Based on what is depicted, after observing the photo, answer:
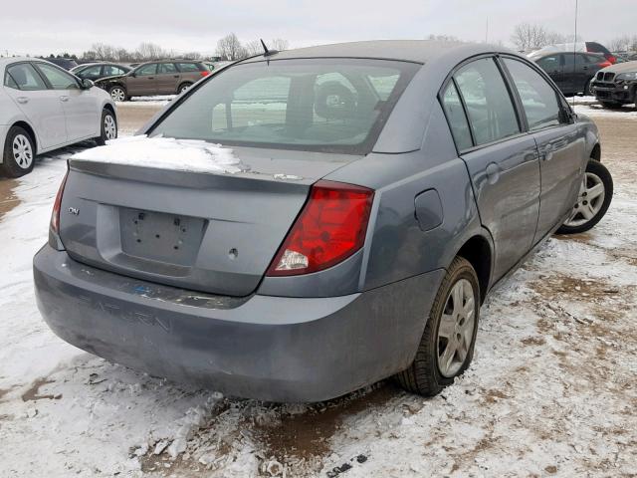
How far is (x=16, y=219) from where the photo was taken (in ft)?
19.4

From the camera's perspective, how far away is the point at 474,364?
3.03 m

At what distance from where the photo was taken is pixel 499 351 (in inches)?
125

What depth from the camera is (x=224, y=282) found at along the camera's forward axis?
7.10ft

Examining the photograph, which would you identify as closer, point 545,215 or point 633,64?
point 545,215

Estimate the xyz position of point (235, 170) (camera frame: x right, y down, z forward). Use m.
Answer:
(-0.31, -0.25, 2.22)

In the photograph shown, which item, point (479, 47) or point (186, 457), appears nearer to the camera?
point (186, 457)

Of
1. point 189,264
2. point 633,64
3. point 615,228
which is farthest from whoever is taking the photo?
point 633,64

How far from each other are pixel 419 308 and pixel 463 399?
0.61 metres

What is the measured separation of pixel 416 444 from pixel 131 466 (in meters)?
1.13

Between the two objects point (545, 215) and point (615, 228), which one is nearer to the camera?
point (545, 215)

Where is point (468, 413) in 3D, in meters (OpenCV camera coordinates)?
(0.66, 0.76, 2.63)

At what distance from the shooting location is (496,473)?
2.26 meters

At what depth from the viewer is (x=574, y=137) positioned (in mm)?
4270

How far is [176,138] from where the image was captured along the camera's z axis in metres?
2.92

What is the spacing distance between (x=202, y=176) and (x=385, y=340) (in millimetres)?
918

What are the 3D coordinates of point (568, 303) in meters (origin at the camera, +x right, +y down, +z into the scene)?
(1.57, 0.40, 3.77)

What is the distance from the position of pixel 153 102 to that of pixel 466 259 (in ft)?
69.9

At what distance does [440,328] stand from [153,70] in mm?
22230

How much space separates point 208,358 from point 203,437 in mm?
528

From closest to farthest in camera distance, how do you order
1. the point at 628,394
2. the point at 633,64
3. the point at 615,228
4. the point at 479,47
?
the point at 628,394 < the point at 479,47 < the point at 615,228 < the point at 633,64

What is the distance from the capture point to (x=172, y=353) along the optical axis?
2234 millimetres

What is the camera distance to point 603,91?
1577 centimetres
